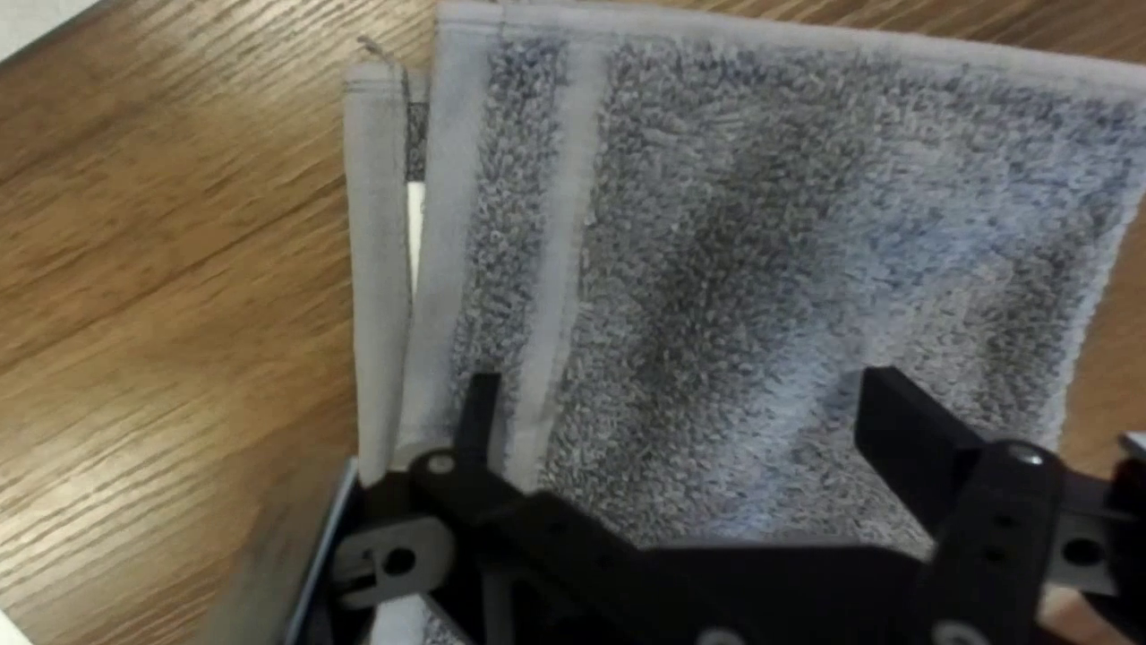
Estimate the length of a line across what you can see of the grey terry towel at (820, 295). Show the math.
True span ≈ 16.2 cm
Endpoints: (422, 250), (1085, 325)
Span in the image = √((1085 - 422)² + (325 - 250)²) = 667 px
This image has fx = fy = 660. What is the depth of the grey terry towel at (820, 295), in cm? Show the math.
Distance = focal length × true span / span in the image = 660 × 16.2 / 667 = 16.0 cm
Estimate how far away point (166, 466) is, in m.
0.18
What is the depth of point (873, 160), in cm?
14.9
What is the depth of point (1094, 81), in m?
0.15
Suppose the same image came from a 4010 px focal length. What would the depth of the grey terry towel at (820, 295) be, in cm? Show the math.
Distance = focal length × true span / span in the image = 4010 × 16.2 / 667 = 97.4 cm
